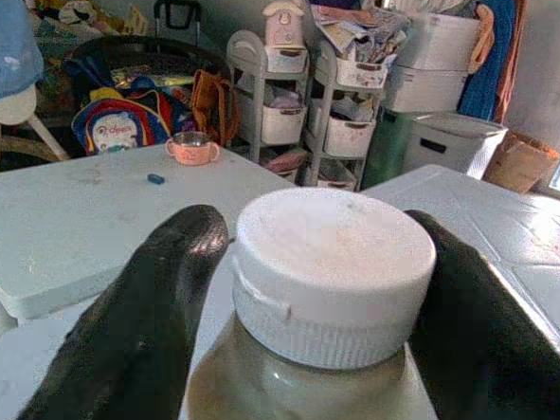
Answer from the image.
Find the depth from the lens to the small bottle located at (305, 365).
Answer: 6.8 cm
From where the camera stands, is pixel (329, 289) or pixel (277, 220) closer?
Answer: pixel (329, 289)
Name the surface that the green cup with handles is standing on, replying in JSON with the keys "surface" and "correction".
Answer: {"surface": "table", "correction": "The cup with handles is pink, not green."}
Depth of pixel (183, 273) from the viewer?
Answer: 6.6 cm
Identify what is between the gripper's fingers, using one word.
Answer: Bottle
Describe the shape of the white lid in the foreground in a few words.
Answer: A short, round cylinder
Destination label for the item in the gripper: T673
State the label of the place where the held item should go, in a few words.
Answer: T673
